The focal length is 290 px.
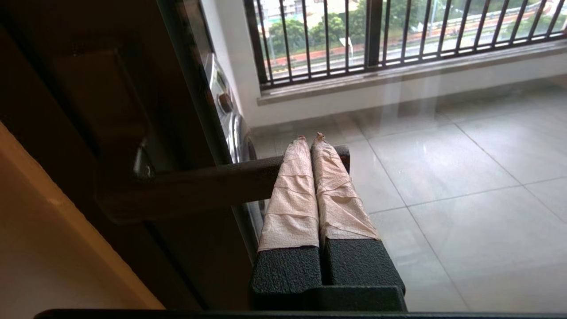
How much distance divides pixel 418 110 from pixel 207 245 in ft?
6.656

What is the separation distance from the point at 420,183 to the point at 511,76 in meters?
1.139

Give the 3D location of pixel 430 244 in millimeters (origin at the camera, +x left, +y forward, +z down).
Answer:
(-667, 1311, 367)

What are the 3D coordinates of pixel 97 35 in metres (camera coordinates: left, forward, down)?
(0.080, 0.124, -0.055)

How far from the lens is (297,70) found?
1.825 m

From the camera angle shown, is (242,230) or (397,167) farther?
(397,167)

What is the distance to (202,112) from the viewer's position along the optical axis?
0.168 m

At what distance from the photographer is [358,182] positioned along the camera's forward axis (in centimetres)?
160.4

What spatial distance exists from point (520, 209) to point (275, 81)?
148.6 cm

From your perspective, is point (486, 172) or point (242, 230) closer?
point (242, 230)

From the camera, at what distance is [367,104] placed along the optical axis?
191.1 cm

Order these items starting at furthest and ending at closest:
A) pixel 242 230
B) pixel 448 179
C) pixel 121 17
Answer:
1. pixel 448 179
2. pixel 242 230
3. pixel 121 17

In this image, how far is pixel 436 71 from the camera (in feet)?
6.021

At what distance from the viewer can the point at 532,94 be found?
6.389 ft

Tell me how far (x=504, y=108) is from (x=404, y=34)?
840 millimetres

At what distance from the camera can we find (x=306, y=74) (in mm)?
1853

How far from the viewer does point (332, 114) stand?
193.1cm
